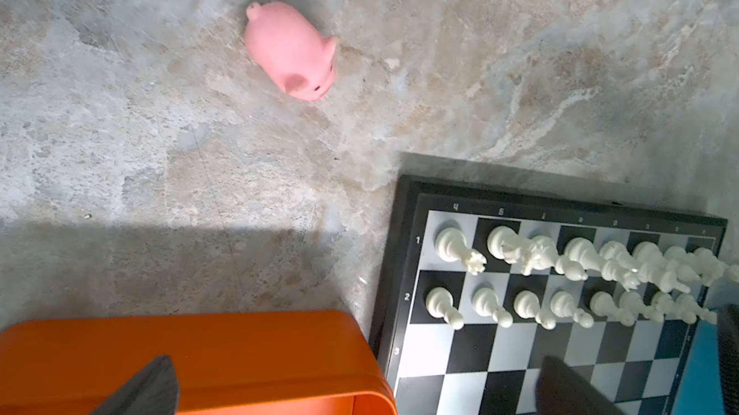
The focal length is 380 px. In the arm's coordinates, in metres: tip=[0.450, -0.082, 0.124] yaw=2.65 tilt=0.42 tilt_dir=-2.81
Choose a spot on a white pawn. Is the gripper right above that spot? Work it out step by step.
White pawn: pixel (439, 299)
Where the gripper would land: (289, 224)
Error right in the picture ≈ 0.080 m
Error up in the picture ≈ -0.042 m
Picture right, in the arm's axes = (cos(yaw), sin(yaw)) = (cos(2.65), sin(2.65)) = (-0.882, 0.472)
Picture up, in the arm's axes = (-sin(yaw), cos(yaw)) = (-0.472, -0.882)
Move = error right * picture right + error up * picture up = 0.080 * (-0.882, 0.472) + (-0.042) * (-0.472, -0.882) = (-0.051, 0.075) m
Target = tip + move = (0.450, -0.082) + (-0.051, 0.075) = (0.399, -0.007) m
Distance to move = sqrt((-0.051)^2 + 0.075^2) = 0.091 m
Lined up (within 0.02 m)? 0.091 >= 0.02, so no
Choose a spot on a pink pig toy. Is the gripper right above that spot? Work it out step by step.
Pink pig toy: pixel (287, 46)
Where the gripper would land: (289, 224)
Error right in the picture ≈ -0.003 m
Error up in the picture ≈ 0.084 m
Picture right, in the arm's axes = (cos(yaw), sin(yaw)) = (cos(2.65), sin(2.65)) = (-0.882, 0.472)
Picture up, in the arm's axes = (-sin(yaw), cos(yaw)) = (-0.472, -0.882)
Move = error right * picture right + error up * picture up = -0.003 * (-0.882, 0.472) + 0.084 * (-0.472, -0.882) = (-0.037, -0.076) m
Target = tip + move = (0.450, -0.082) + (-0.037, -0.076) = (0.413, -0.158) m
Distance to move = sqrt((-0.037)^2 + (-0.076)^2) = 0.085 m
Lined up (within 0.02 m)? 0.085 >= 0.02, so no
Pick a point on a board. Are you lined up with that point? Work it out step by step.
Board: pixel (461, 378)
Where the gripper would land: (289, 224)
Error right in the picture ≈ 0.103 m
Error up in the picture ≈ -0.099 m
Picture right, in the arm's axes = (cos(yaw), sin(yaw)) = (cos(2.65), sin(2.65)) = (-0.882, 0.472)
Picture up, in the arm's axes = (-sin(yaw), cos(yaw)) = (-0.472, -0.882)
Move = error right * picture right + error up * picture up = 0.103 * (-0.882, 0.472) + (-0.099) * (-0.472, -0.882) = (-0.044, 0.136) m
Target = tip + move = (0.450, -0.082) + (-0.044, 0.136) = (0.406, 0.054) m
Distance to move = sqrt((-0.044)^2 + 0.136^2) = 0.143 m
Lined up (within 0.02 m)? 0.143 >= 0.02, so no
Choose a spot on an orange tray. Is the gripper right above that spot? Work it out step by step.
Orange tray: pixel (313, 375)
Where the gripper would land: (289, 224)
Error right in the picture ≈ 0.003 m
Error up in the picture ≈ -0.050 m
Picture right, in the arm's axes = (cos(yaw), sin(yaw)) = (cos(2.65), sin(2.65)) = (-0.882, 0.472)
Picture up, in the arm's axes = (-sin(yaw), cos(yaw)) = (-0.472, -0.882)
Move = error right * picture right + error up * picture up = 0.003 * (-0.882, 0.472) + (-0.050) * (-0.472, -0.882) = (0.021, 0.046) m
Target = tip + move = (0.450, -0.082) + (0.021, 0.046) = (0.471, -0.036) m
Distance to move = sqrt(0.021^2 + 0.046^2) = 0.051 m
Lined up (within 0.02 m)? 0.051 >= 0.02, so no
